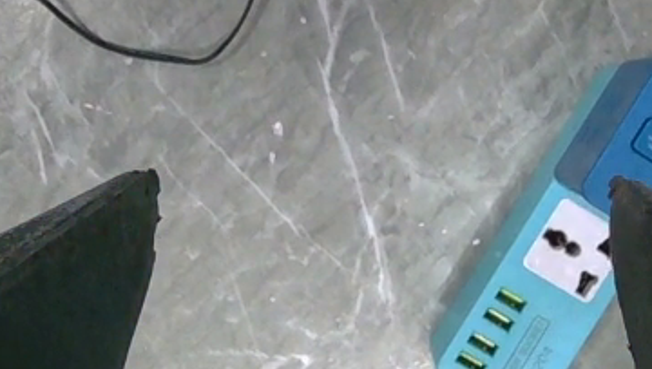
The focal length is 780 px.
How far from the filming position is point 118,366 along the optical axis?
140 millimetres

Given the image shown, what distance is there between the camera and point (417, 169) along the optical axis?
351 mm

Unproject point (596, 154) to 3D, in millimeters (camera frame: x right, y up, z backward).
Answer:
(93, 10, -261)

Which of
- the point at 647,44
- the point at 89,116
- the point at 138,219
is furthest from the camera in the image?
the point at 89,116

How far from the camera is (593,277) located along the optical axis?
1.059 feet

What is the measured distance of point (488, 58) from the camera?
0.342 metres

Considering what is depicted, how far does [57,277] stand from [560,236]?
0.810ft

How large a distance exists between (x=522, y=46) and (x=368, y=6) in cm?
7.1

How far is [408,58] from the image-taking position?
34.4 centimetres

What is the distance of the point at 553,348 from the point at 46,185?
0.232 meters

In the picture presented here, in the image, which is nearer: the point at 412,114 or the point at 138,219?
the point at 138,219

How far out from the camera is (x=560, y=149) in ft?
1.071

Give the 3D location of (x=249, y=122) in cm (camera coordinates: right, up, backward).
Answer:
(-3.3, 2.8, -35.3)

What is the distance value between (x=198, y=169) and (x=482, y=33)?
141 mm

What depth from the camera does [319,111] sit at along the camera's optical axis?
350mm

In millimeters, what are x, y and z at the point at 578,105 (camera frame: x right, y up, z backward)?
(113, 35, -337)

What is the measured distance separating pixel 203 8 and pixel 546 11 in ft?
0.500

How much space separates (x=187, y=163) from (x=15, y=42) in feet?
0.303

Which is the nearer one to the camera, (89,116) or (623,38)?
(623,38)

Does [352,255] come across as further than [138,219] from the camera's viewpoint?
Yes

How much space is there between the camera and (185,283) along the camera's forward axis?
367mm

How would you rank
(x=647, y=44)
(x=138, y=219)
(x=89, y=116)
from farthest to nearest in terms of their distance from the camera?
(x=89, y=116) > (x=647, y=44) > (x=138, y=219)

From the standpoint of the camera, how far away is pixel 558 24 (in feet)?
1.106
